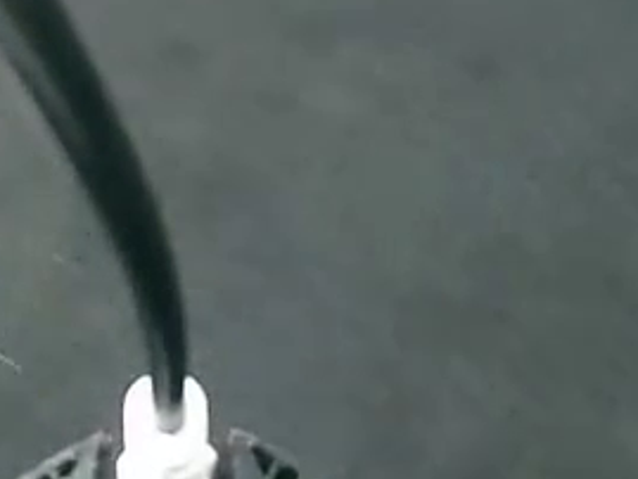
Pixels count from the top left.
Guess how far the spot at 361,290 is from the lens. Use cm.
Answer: From the viewpoint of this photo, the spot at 361,290 is 20.8 cm away.
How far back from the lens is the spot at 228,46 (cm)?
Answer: Along the camera's viewing axis, the spot at 228,46 is 25.0 cm out.
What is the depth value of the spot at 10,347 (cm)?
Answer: Relative to the camera, the spot at 10,347 sits at a depth of 21.2 cm.
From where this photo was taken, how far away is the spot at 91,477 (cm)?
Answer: The spot at 91,477 appears at a camera distance of 12.0 cm.
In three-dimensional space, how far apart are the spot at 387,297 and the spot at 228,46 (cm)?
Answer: The estimated distance from the spot at 228,46 to the spot at 387,297 is 7.8 cm.
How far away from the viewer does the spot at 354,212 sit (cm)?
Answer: The distance between the lens and the spot at 354,212 is 21.9 cm.
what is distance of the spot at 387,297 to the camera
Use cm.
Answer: From the viewpoint of this photo, the spot at 387,297 is 20.6 cm away.
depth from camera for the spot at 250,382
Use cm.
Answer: Relative to the camera, the spot at 250,382 sits at a depth of 20.0 cm.
